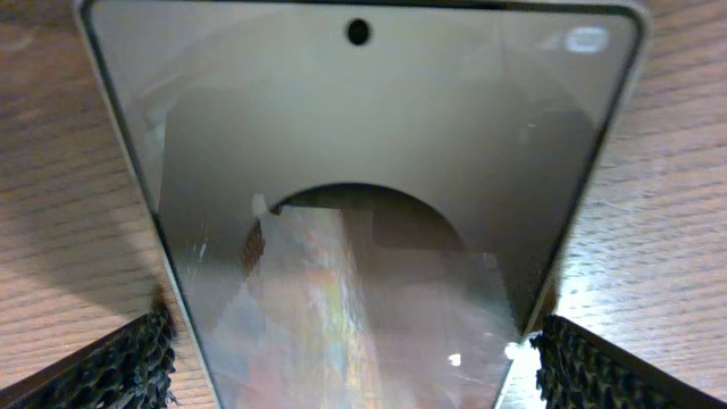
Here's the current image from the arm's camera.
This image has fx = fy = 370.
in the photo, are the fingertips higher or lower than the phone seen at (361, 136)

lower

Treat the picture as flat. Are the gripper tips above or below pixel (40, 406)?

above

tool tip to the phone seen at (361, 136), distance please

55 mm

